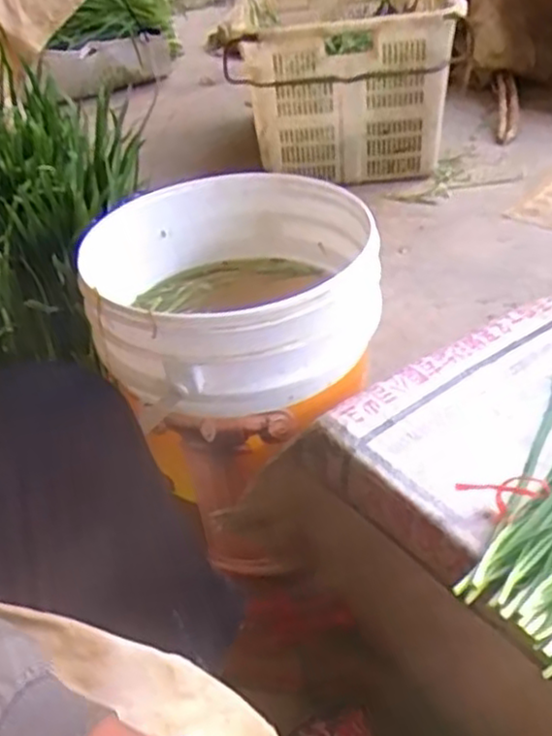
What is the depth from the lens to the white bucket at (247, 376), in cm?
74.3
